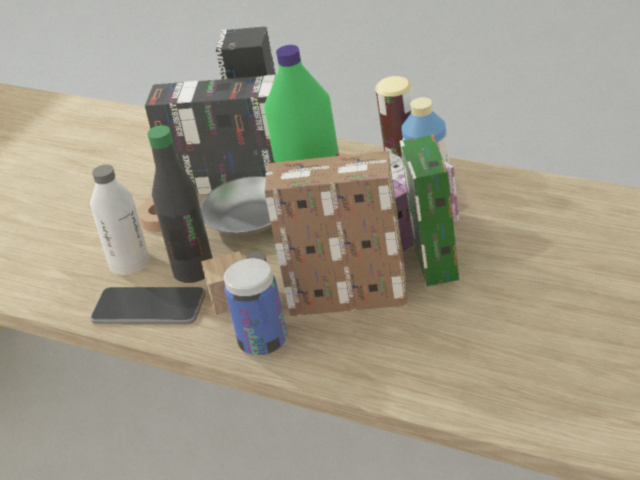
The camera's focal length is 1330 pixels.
Prompt: Less than 1.4 m between the lens and the phone at (148, 305)?
Response: no

Prompt: what is distance of the can at (393, 110) to the camera
(in meters) No need to be exact.
Response: 1.9 m

Prompt: Tell me how far into the scene the box at (430, 209) sits, measured from the camera. (in meters) No need to be exact.
Response: 1.7 m

Prompt: depth from camera for the spot at pixel (131, 296)
(in meters) No need to be exact.
Response: 1.8 m

Prompt: How much distance separates the camera from the spot at pixel (126, 435)? (in meters) No need to be exact.
Response: 2.5 m

